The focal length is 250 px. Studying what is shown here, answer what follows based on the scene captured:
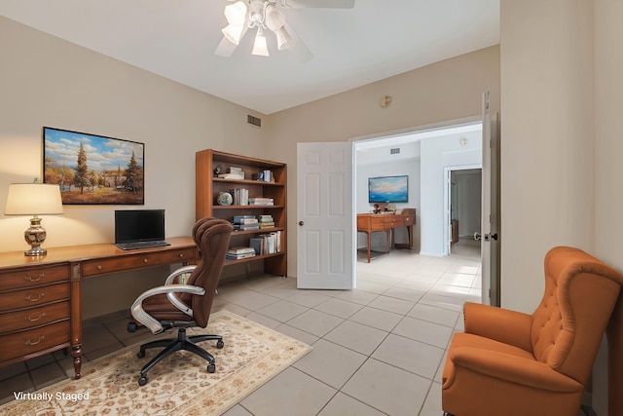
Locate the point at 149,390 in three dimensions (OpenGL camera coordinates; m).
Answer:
(-1.04, -1.17, -1.62)

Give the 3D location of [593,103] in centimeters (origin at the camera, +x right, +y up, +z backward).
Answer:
(157, 58, -140)

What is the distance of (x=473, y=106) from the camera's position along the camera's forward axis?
2.69 meters

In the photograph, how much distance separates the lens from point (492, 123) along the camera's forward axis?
8.20 feet

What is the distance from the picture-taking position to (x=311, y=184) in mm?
3666

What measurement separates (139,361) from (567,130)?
3.30 m

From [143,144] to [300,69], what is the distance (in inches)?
79.5

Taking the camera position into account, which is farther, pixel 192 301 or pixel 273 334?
pixel 273 334

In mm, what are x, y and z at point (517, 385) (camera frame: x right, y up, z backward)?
(840, -723, -1026)

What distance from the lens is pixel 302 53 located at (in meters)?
2.07

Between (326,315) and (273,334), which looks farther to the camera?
(326,315)

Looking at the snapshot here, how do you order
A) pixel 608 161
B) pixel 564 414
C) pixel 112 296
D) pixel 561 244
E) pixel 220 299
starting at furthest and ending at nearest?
pixel 220 299 > pixel 112 296 > pixel 561 244 > pixel 608 161 > pixel 564 414

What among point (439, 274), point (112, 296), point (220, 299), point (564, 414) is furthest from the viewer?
point (439, 274)

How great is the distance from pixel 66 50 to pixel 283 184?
276 centimetres

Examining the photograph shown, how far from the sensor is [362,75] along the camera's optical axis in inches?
125

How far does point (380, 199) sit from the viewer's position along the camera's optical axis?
7105mm

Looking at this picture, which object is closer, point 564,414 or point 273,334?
point 564,414

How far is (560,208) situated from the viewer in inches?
60.4

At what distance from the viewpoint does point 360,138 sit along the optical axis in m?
3.51

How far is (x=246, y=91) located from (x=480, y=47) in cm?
279

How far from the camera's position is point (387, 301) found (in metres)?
3.10

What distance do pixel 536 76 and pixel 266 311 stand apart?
10.0ft

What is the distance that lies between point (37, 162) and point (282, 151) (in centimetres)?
284
